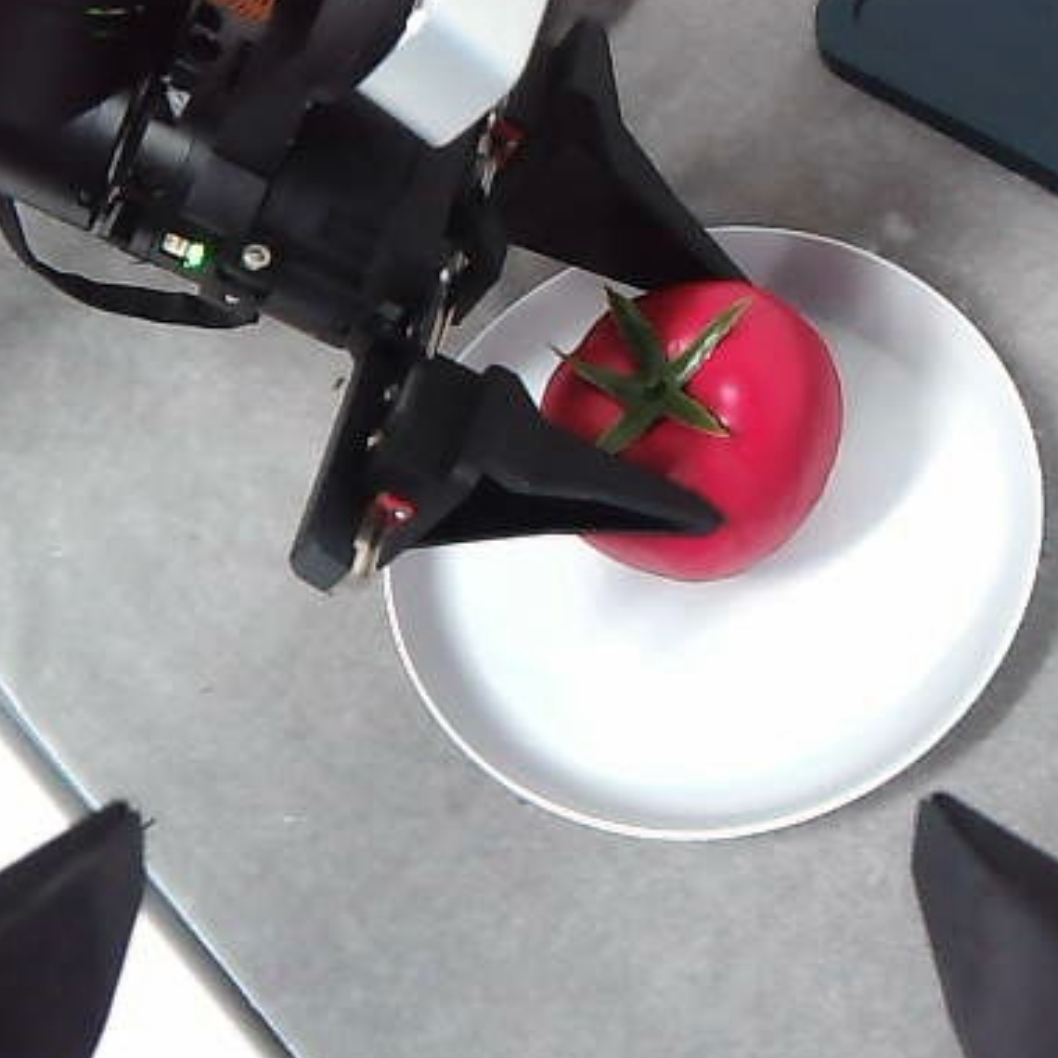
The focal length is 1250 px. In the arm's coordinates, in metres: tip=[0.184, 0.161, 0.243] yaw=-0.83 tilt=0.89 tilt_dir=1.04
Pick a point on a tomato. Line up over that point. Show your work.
Tomato: at (744, 416)
Where the gripper would land: (823, 1042)
Error right in the image ≈ 0.002 m
Error up in the image ≈ 0.135 m
Image right, in the arm's axes = (cos(yaw), sin(yaw)) = (cos(-0.83), sin(-0.83)) = (0.675, -0.738)
Image up, in the arm's axes = (-sin(yaw), cos(yaw)) = (0.738, 0.675)
Move = error right * image right + error up * image up = 0.002 * (0.675, -0.738) + 0.135 * (0.738, 0.675) = (0.101, 0.090) m
Target = tip + move = (0.184, 0.161) + (0.101, 0.090) = (0.285, 0.251) m
Distance to move = sqrt(0.101^2 + 0.090^2) = 0.135 m
Lined up before the move (within 0.02 m)? 0.135 >= 0.02, so no
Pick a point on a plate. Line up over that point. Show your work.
Plate: at (842, 683)
Where the gripper would land: (823, 1042)
Error right in the image ≈ 0.014 m
Error up in the image ≈ 0.088 m
Image right, in the arm's axes = (cos(yaw), sin(yaw)) = (cos(-0.83), sin(-0.83)) = (0.675, -0.738)
Image up, in the arm's axes = (-sin(yaw), cos(yaw)) = (0.738, 0.675)
Move = error right * image right + error up * image up = 0.014 * (0.675, -0.738) + 0.088 * (0.738, 0.675) = (0.074, 0.049) m
Target = tip + move = (0.184, 0.161) + (0.074, 0.049) = (0.258, 0.210) m
Distance to move = sqrt(0.074^2 + 0.049^2) = 0.089 m
Lined up before the move (within 0.02 m)? 0.089 >= 0.02, so no
